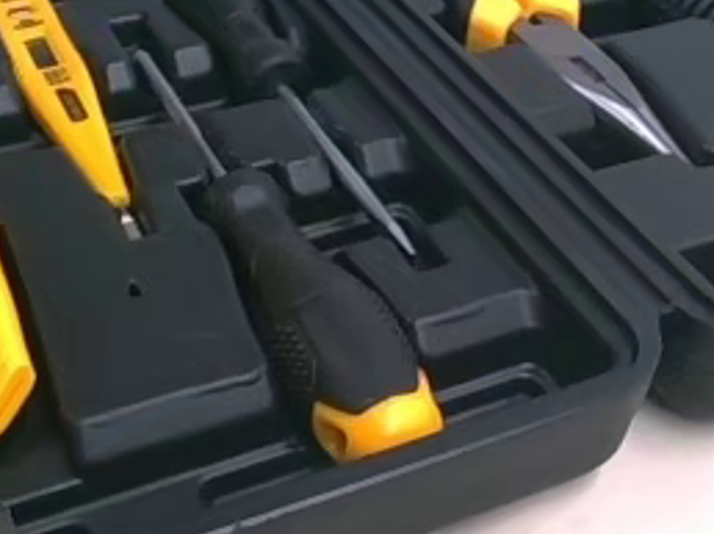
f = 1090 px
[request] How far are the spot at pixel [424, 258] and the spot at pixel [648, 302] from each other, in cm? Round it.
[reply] about 5 centimeters
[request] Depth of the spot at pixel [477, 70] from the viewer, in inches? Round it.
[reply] about 11 inches
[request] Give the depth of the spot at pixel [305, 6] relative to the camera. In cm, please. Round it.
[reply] about 30 centimeters
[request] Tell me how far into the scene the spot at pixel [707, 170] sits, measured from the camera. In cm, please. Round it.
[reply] about 25 centimeters
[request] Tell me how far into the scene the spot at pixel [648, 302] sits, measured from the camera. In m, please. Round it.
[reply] about 0.21 meters
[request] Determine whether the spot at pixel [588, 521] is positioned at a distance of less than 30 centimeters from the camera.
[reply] yes
